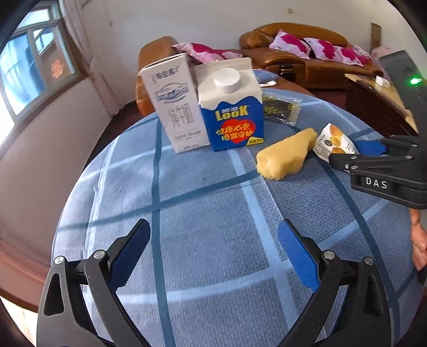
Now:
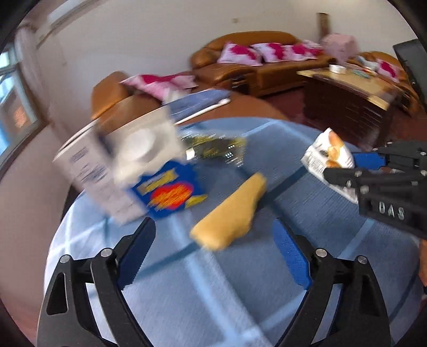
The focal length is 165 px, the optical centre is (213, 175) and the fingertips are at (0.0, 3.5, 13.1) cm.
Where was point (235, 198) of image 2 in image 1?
[294, 138]
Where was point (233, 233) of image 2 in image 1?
[290, 164]
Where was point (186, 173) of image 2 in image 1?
[255, 113]
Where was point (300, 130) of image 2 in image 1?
[342, 113]
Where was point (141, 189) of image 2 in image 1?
[218, 114]
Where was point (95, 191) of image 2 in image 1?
[167, 110]
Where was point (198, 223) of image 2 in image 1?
[263, 149]
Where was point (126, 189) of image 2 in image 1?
[203, 112]
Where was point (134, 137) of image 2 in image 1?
[223, 71]
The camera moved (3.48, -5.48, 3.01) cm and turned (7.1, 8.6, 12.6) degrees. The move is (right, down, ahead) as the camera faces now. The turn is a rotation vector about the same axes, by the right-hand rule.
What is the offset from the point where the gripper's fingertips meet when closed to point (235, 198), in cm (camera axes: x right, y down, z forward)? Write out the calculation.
Match in image 1: (294, 138)
Lens distortion: too large to triangulate
Depth by eye ≈ 14.6 cm
Right of the camera = (x - centre x) * depth / focal length = (235 - 213) * 14.6 / 165 = 1.9 cm
Down from the camera = (y - centre y) * depth / focal length = (198 - 175) * 14.6 / 165 = 2.0 cm
Offset = (right, down, depth) - fingertips = (1.9, 2.0, 14.6) - (0.0, 3.5, 13.1) = (1.9, -1.5, 1.5) cm
Between the fingers? no
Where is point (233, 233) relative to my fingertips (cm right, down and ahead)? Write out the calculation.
Match in image 1: (290, 164)
Lens distortion: too large to triangulate
Depth by eye ≈ 13.3 cm
Right of the camera ≈ 1.7 cm
Down from the camera ≈ 4.9 cm
Offset = (right, down, depth) - fingertips = (1.7, 4.9, 13.3) - (0.0, 3.5, 13.1) = (1.7, 1.4, 0.2) cm
Between the fingers? maybe
